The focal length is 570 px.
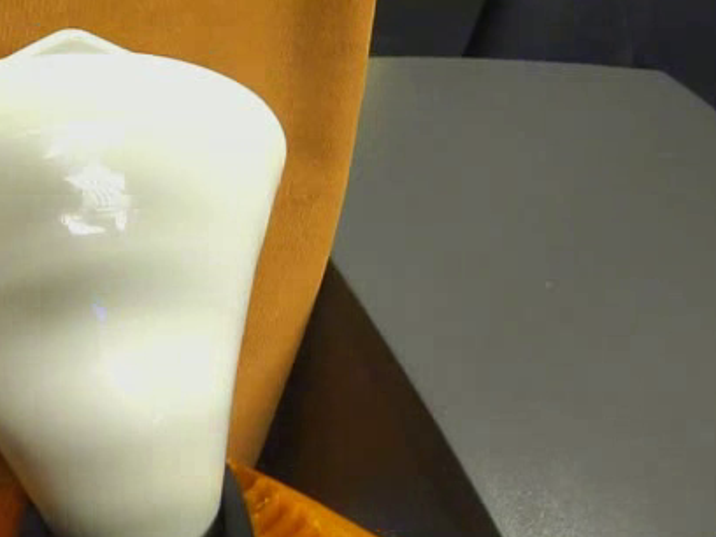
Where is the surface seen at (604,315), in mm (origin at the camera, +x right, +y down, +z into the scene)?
(105, 22, 223)

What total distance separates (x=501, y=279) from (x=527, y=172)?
89 mm

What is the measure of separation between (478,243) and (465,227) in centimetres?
1.1

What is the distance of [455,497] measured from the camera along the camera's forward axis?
16.2 centimetres

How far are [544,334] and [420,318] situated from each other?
52mm

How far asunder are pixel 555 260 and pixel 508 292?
37 millimetres

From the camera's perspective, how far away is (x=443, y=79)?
33.5 cm

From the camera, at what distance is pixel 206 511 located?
0.376 feet

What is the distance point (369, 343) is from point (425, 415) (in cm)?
3.6

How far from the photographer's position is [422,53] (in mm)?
852

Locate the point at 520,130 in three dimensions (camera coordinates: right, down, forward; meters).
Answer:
(0.098, -0.085, 0.314)

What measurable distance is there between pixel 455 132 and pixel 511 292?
117 millimetres

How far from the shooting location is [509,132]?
12.20 inches

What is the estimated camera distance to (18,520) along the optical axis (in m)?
0.099

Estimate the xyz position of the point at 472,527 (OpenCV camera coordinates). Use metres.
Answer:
(0.042, 0.086, 0.154)

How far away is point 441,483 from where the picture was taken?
16.7 cm

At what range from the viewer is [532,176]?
28.6cm

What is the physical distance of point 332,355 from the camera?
0.707 ft
